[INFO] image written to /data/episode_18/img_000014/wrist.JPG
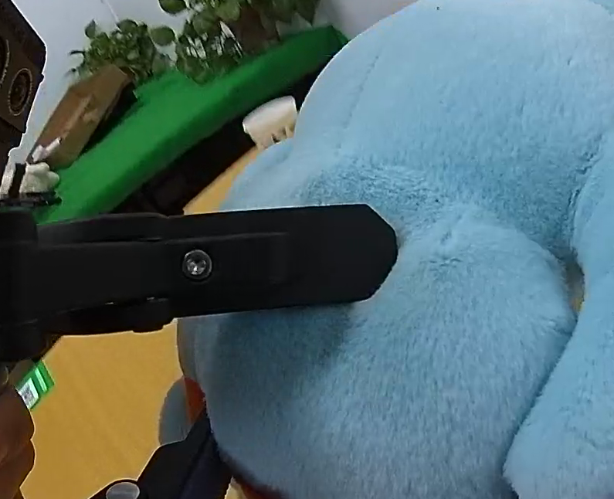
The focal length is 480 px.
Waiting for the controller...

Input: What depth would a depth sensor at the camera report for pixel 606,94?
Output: 7.9 centimeters
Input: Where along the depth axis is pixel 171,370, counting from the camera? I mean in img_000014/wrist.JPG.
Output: 39.7 centimeters
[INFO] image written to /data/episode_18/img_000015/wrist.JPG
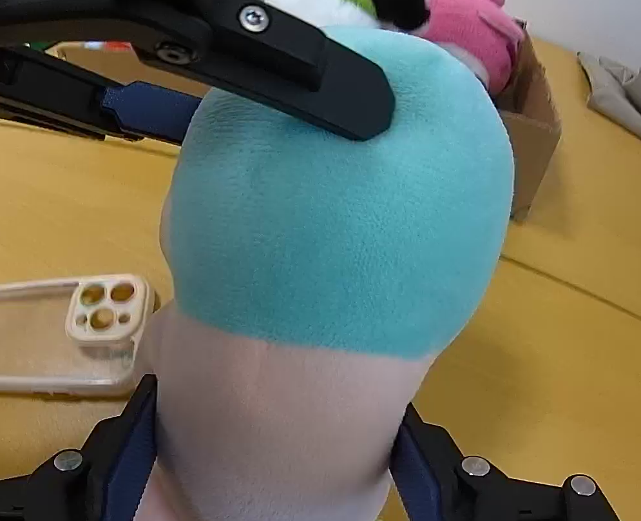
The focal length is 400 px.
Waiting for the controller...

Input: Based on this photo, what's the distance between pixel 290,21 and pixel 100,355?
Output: 20.9 centimeters
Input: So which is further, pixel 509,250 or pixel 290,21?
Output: pixel 509,250
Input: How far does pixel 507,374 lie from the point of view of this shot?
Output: 20.9 centimeters
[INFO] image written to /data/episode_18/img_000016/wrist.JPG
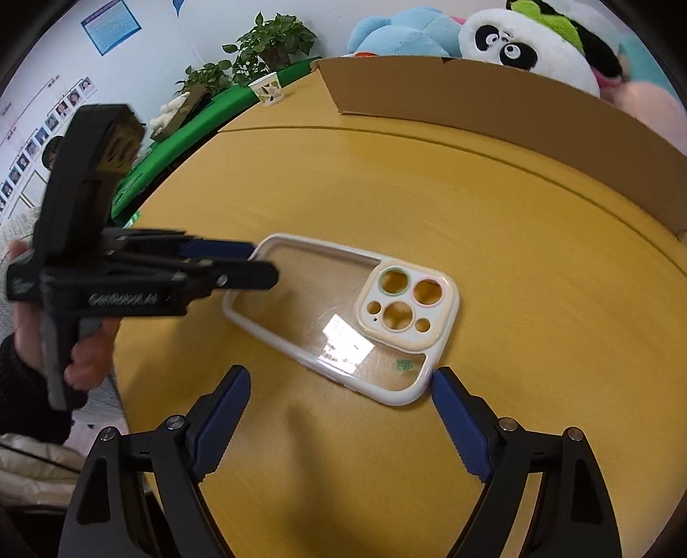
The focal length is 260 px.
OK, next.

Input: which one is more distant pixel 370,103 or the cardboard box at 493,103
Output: pixel 370,103
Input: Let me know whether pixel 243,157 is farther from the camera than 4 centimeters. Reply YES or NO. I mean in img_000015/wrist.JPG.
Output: YES
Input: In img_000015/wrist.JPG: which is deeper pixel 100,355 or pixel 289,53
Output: pixel 100,355
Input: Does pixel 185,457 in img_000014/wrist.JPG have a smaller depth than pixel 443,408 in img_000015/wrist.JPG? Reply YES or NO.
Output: YES
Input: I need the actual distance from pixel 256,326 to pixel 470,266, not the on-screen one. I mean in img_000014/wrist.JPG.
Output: 4.3 centimeters
